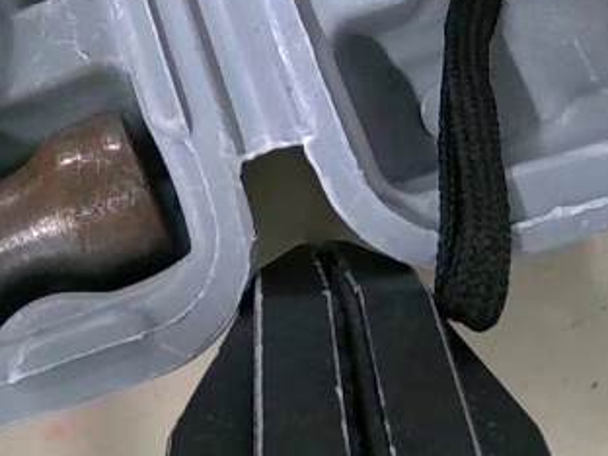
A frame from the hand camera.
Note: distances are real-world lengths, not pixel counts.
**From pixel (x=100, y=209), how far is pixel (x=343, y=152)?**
2.9cm

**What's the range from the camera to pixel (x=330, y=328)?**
8.0cm

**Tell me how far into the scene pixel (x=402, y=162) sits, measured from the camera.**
9.8cm

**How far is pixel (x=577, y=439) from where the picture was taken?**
9.9cm

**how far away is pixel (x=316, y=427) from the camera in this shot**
6.4cm

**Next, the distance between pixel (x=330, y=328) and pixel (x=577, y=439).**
4.1cm

